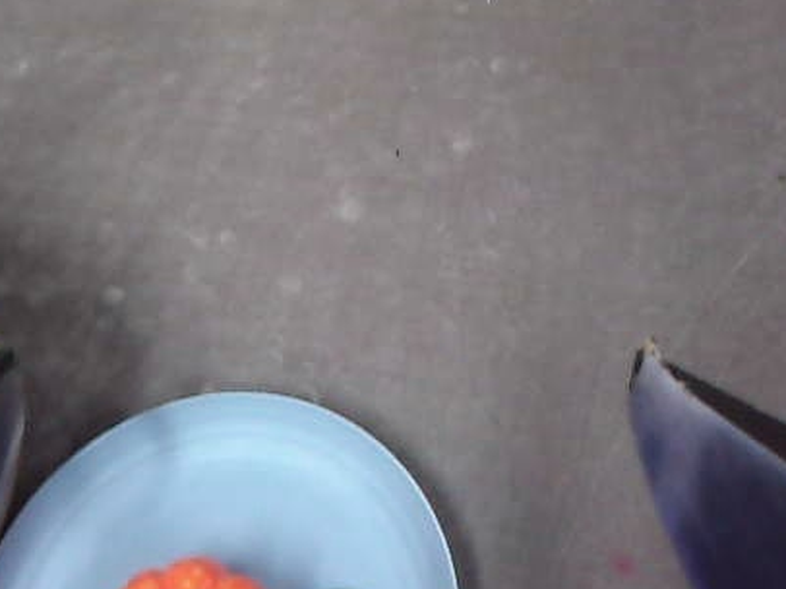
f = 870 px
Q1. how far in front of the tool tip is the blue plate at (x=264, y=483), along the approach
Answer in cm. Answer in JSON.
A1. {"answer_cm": 21.5}

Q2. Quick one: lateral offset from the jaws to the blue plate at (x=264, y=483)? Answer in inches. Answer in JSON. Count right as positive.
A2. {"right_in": -1.2}

